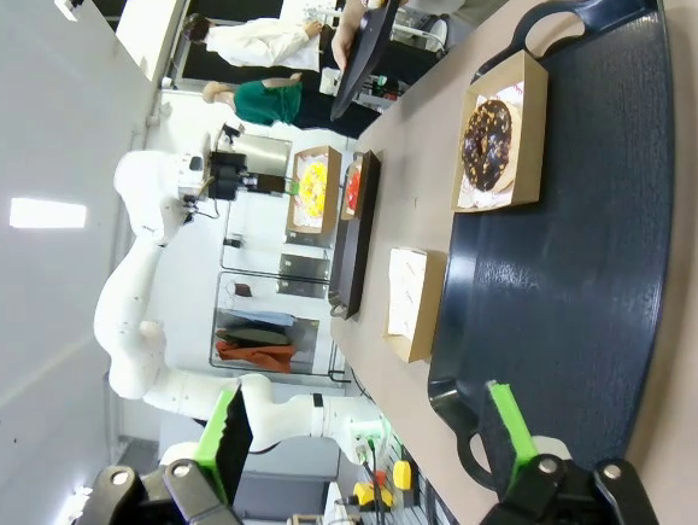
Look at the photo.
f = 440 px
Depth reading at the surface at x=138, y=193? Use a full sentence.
The distance between the lens and the surface at x=138, y=193 is 72.1 centimeters.
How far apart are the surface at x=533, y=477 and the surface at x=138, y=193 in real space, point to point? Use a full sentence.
The distance of the surface at x=533, y=477 from the surface at x=138, y=193 is about 78.3 centimeters.
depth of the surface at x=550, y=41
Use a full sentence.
In this image, the depth of the surface at x=550, y=41 is roughly 34.6 centimeters.
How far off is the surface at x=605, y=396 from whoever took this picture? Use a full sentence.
From the lens, the surface at x=605, y=396 is about 24.3 centimeters away.
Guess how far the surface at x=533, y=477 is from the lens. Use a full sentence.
Along the camera's viewing axis, the surface at x=533, y=477 is 8.5 centimeters out.
